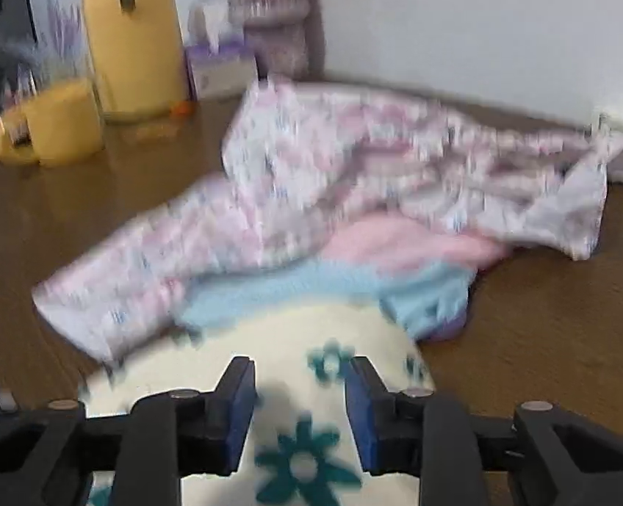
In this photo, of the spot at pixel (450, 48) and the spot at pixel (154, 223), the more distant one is the spot at pixel (450, 48).
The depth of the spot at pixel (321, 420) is 6.1 inches.
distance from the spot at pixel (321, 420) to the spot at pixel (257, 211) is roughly 8.7 inches
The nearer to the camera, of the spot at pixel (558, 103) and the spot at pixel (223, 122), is the spot at pixel (558, 103).
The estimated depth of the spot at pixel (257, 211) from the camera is 14.1 inches.
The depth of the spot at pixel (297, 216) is 13.9 inches.
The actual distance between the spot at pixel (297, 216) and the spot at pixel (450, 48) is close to 17.6 inches.
